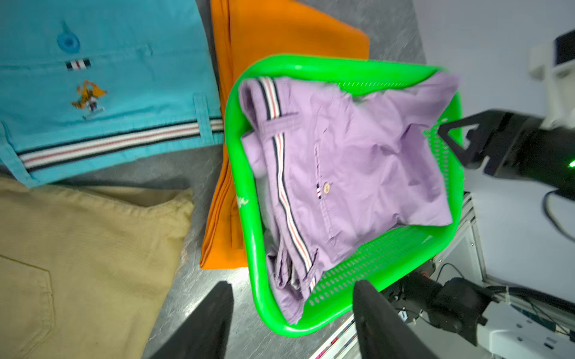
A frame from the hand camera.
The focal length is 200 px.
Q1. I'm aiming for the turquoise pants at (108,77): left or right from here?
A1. left

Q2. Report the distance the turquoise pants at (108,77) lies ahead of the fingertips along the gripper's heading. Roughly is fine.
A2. 164 mm

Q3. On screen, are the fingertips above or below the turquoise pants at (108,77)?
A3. below

